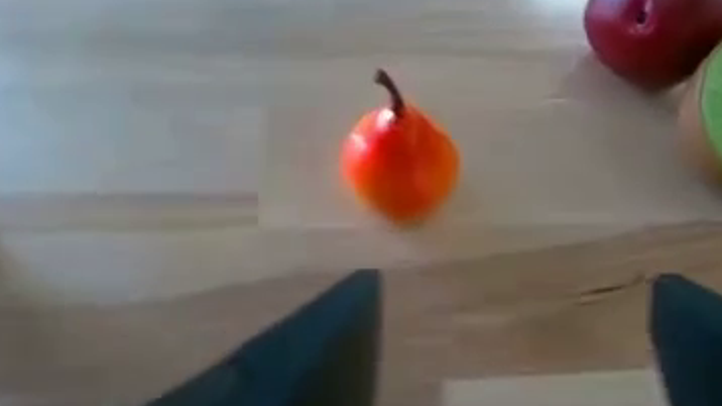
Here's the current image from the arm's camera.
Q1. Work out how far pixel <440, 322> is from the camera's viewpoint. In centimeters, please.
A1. 17.7 centimetres

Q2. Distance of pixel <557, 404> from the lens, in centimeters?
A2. 16.6 centimetres

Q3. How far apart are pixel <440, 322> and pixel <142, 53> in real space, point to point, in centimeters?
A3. 12.8 centimetres

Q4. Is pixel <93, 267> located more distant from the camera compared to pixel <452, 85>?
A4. nope

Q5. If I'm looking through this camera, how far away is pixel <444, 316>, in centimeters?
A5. 17.8 centimetres

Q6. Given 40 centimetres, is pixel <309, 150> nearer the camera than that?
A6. yep

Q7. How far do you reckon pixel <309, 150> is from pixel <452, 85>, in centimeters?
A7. 5.2 centimetres

